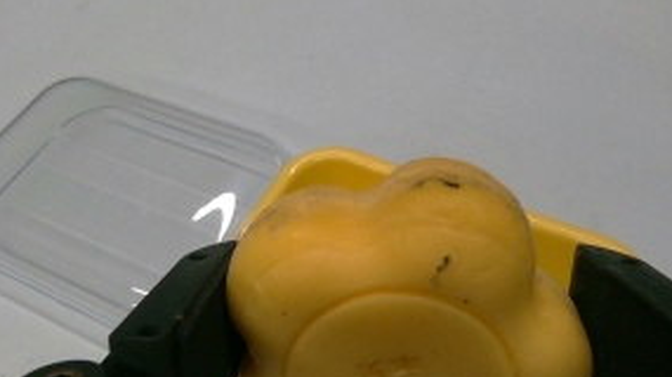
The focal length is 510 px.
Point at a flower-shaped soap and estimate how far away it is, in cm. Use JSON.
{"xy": [416, 364], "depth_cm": 7.4}
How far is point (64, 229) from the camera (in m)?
0.220
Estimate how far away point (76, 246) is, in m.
0.215
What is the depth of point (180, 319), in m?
0.070
